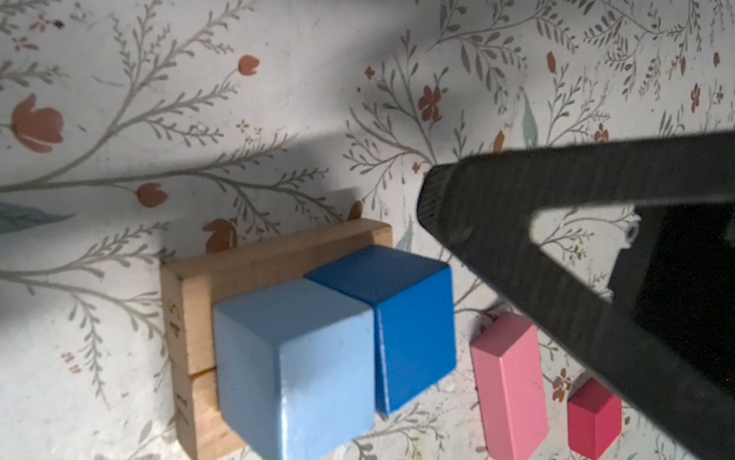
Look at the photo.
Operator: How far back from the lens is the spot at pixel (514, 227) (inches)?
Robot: Around 3.6 inches.
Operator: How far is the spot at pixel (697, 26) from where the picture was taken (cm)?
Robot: It's 36.4 centimeters away.
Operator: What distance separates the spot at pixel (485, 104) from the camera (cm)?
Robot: Maybe 22.1 centimeters.
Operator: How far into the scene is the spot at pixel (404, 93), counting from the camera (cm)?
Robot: About 18.6 centimeters from the camera.
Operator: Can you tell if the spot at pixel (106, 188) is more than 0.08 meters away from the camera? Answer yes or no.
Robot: Yes.
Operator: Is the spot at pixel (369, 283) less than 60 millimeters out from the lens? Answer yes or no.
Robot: No.
